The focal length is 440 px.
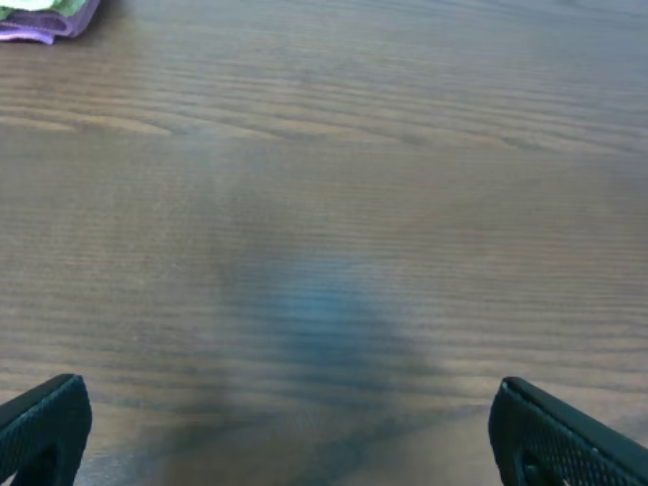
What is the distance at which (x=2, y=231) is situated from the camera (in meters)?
0.223

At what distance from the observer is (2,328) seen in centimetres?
19.4

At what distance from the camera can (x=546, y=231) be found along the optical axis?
28.9cm

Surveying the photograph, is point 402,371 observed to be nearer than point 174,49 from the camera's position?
Yes

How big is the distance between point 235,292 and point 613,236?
0.800 ft

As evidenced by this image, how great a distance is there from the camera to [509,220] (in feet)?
0.950

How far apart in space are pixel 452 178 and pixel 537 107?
129 millimetres

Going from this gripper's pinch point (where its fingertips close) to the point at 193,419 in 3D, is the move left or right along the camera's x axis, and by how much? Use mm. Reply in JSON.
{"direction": "left", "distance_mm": 48}

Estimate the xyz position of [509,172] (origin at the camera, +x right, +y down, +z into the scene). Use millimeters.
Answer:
(129, -50, 317)

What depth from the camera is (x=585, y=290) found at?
266 mm

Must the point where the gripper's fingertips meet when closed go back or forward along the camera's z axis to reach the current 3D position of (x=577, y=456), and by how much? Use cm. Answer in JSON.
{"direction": "back", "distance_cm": 2.3}

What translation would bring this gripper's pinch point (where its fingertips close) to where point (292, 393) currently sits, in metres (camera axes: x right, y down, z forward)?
(-0.006, 0.036, 0.107)

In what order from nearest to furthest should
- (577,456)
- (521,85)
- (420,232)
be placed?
(577,456)
(420,232)
(521,85)

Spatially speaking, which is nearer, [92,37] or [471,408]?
[471,408]

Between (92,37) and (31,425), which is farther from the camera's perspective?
(92,37)

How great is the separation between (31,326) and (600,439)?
22.2 cm

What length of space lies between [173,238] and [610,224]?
0.280m

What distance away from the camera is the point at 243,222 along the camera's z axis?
25.4cm

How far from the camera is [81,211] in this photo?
239mm

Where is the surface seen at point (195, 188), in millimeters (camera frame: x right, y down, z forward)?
(-79, -33, 263)

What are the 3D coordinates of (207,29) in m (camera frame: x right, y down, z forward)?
(-0.100, -0.184, 0.367)

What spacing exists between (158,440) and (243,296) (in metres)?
0.078

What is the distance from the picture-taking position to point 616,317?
0.258 meters

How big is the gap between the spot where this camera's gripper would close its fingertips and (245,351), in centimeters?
11.9

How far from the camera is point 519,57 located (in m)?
0.417

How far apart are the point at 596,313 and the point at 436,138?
0.153 metres

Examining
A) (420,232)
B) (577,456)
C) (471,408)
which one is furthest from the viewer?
(420,232)
